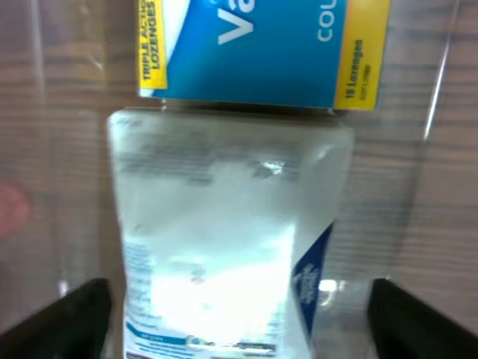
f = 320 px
In the gripper's camera frame, the direction toward the white packet @ (228,184) is up.
The left/right displacement of the white packet @ (228,184) relative to the tool tip is 0.2 cm left.
